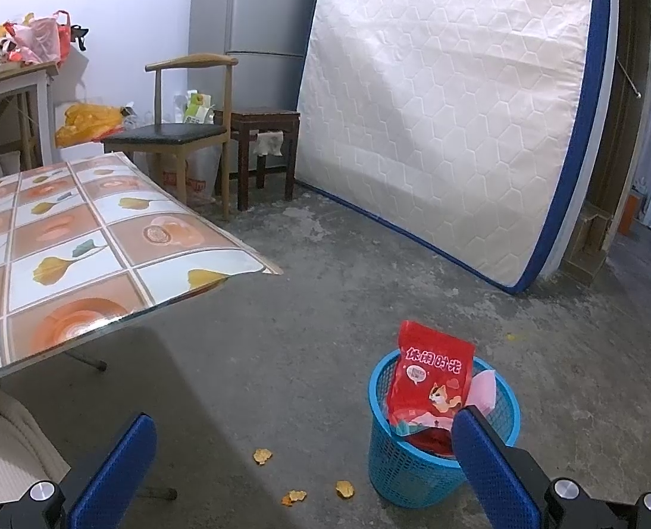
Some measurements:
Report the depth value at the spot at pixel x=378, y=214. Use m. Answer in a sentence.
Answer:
From the viewpoint of this photo, the spot at pixel x=378, y=214 is 1.658 metres away.
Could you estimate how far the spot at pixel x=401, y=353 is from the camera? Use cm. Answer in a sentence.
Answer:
From the viewpoint of this photo, the spot at pixel x=401, y=353 is 54.2 centimetres away.
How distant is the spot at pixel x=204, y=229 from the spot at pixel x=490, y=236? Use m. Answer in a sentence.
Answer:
As the crow flies, the spot at pixel x=490, y=236 to the spot at pixel x=204, y=229 is 1.203 metres.
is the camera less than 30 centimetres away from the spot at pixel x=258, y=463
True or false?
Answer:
False.
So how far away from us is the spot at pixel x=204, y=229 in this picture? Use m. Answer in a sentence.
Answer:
From the lens, the spot at pixel x=204, y=229 is about 0.312 metres away.
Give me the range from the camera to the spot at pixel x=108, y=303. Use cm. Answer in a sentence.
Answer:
The distance between the lens and the spot at pixel x=108, y=303 is 19.9 centimetres.
